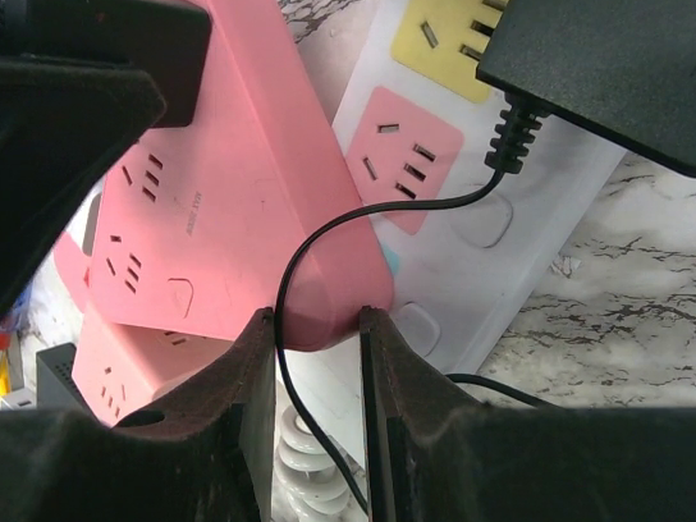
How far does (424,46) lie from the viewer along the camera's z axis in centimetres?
13.5

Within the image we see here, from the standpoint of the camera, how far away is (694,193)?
0.127 meters

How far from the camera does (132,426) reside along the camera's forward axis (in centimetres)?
6.9

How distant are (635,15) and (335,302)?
91 mm

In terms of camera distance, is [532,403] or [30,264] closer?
[30,264]

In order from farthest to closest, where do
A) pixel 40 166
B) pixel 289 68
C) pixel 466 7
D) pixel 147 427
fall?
pixel 289 68 > pixel 466 7 > pixel 40 166 > pixel 147 427

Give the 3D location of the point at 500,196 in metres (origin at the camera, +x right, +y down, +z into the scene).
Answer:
(0.040, -0.017, 0.131)

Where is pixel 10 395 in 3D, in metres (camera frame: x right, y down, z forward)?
(-0.303, 0.121, 0.449)

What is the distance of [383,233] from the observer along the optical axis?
0.504 feet

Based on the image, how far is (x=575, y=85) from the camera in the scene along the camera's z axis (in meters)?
0.080

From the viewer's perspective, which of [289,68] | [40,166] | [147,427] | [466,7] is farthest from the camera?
[289,68]

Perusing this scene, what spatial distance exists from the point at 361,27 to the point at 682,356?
145 millimetres

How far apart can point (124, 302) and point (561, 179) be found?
160 millimetres

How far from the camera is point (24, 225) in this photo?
0.357ft

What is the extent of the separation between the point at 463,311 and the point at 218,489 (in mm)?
92

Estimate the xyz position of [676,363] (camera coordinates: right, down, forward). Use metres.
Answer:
(0.091, 0.029, 0.138)

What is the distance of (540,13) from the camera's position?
8.0cm

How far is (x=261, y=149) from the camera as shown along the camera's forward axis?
13.8 centimetres

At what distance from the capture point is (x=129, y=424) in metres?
0.071

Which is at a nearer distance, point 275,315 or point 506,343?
point 275,315

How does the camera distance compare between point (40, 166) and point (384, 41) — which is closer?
point (40, 166)

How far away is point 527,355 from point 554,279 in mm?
27
